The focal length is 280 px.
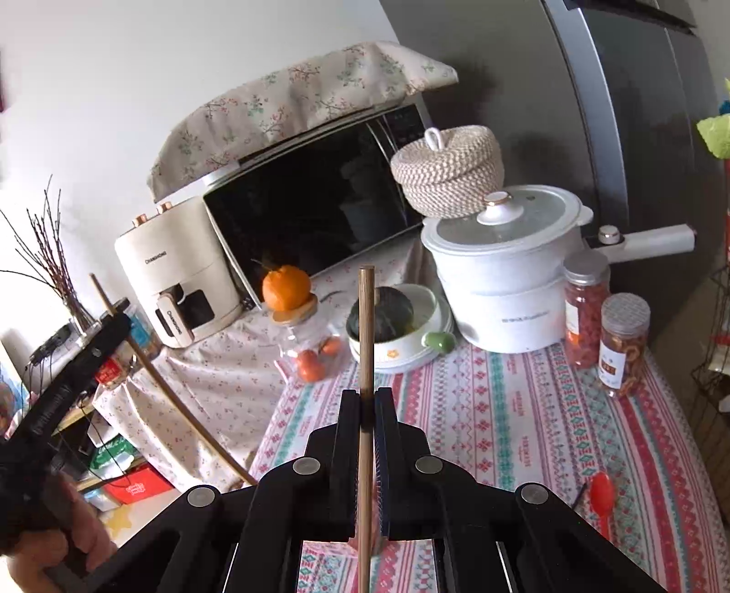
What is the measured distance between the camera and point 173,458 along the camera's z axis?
0.667 meters

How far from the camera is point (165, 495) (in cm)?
82.1

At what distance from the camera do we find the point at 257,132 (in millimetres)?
507

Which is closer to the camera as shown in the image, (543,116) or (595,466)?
(595,466)

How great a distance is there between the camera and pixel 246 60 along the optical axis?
2.334ft

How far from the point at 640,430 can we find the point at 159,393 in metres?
0.910

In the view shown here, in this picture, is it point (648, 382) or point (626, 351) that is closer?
point (626, 351)

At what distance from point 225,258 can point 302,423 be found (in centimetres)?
43.0

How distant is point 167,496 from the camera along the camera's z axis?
81.5cm

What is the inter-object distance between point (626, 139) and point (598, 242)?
216 millimetres

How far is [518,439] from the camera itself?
0.346 meters

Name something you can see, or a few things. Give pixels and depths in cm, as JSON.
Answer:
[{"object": "table", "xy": [525, 410], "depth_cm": 37.4}]

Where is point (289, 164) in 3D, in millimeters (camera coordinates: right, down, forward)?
(-141, -261, 566)

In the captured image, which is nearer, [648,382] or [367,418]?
[367,418]

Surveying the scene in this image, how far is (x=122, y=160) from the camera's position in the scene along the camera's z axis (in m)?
0.703

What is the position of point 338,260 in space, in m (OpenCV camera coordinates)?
(-0.057, -0.094, 0.676)

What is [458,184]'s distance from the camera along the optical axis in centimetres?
42.5

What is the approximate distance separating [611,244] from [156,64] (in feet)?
3.786
